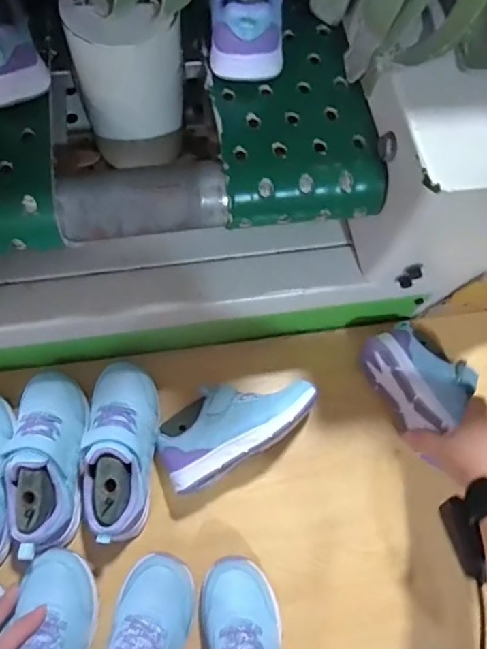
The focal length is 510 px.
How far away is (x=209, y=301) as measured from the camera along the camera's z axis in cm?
53.4

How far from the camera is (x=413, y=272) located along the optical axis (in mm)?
502

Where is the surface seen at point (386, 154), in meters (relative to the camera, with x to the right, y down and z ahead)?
(0.119, -0.143, 0.426)

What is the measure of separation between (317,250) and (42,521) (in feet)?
1.25

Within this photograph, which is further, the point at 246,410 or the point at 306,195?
the point at 246,410

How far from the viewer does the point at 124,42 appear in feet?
1.33

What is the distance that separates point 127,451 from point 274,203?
0.28 metres

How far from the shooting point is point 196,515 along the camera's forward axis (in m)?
0.56

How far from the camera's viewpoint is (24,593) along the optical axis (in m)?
0.49

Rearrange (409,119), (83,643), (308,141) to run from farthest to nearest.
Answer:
1. (83,643)
2. (308,141)
3. (409,119)

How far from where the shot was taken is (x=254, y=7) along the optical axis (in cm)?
39.8

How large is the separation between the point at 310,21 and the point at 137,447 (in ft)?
1.50

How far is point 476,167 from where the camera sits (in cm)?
38.7

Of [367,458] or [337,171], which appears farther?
[367,458]

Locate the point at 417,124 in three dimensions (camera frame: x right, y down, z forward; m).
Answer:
(0.134, -0.154, 0.393)

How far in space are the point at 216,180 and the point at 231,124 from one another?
54mm

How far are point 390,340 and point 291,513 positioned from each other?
0.22m

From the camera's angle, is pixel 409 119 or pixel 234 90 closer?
pixel 409 119

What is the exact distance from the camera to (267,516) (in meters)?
0.57

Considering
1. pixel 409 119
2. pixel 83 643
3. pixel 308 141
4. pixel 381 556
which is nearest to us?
pixel 409 119

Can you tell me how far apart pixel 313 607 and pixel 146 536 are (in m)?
0.19

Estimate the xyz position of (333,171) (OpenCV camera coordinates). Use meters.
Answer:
(0.077, -0.131, 0.434)

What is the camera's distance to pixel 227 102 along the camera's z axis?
0.45m
